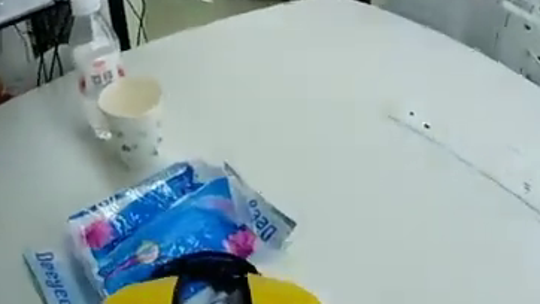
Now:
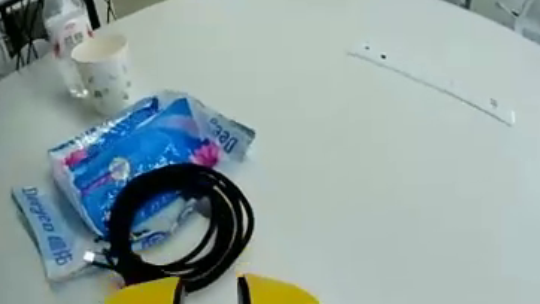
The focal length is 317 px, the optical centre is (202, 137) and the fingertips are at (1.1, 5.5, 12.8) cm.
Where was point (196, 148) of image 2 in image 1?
[231, 233]
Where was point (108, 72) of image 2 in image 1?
[138, 128]
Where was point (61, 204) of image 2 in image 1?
[80, 280]
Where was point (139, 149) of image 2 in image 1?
[170, 232]
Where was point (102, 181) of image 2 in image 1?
[127, 264]
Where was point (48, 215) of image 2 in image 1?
[65, 288]
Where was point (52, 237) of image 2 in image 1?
out of view
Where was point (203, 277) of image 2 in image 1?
out of view
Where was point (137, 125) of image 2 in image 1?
[171, 205]
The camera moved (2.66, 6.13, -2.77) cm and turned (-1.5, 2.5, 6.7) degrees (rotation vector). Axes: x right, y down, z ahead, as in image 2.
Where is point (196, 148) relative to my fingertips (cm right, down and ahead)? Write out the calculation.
In image 1: (231, 233)
Lens distortion: small
With the camera's turn undone = (231, 233) rotated by (1.5, -2.5, -6.7) degrees = (227, 221)
Disparity in y = 221 − 148 = 73 px
Pixels from centre = 221 − 137 = 84 px
Depth = (focal length × move down − pixels from centre × move ahead) ÷ disparity = (317 × 6.13 − 84 × (-2.77)) ÷ 73 = (1943.21 − (-232.68)) ÷ 73 = 2175.89 ÷ 73 = 29.8 cm
Right of the camera = (x − centre x) × depth ÷ focal length = (196 − 202) × 29.8 ÷ 317 = -0.6 cm
Down from the camera = (y − centre y) × depth ÷ focal length = (148 − 137) × 29.8 ÷ 317 = 1.0 cm
Offset = (right, down, depth) − fingertips = (-0.6, 1.0, 29.8) − (1.1, 5.5, 12.8) = (-1.7, -4.5, 17.0) cm
If I closed now, would that point be between the fingertips? no
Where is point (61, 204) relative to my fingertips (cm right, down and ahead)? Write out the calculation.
In image 1: (80, 280)
Lens distortion: too large to triangulate
Depth by eye ≈ 25.7 cm
Right of the camera ≈ -12.5 cm
Down from the camera ≈ 6.0 cm
Offset = (right, down, depth) − fingertips = (-12.5, 6.0, 25.7) − (1.1, 5.5, 12.8) = (-13.6, 0.5, 12.9) cm
If I closed now, would that point be between the fingertips? no
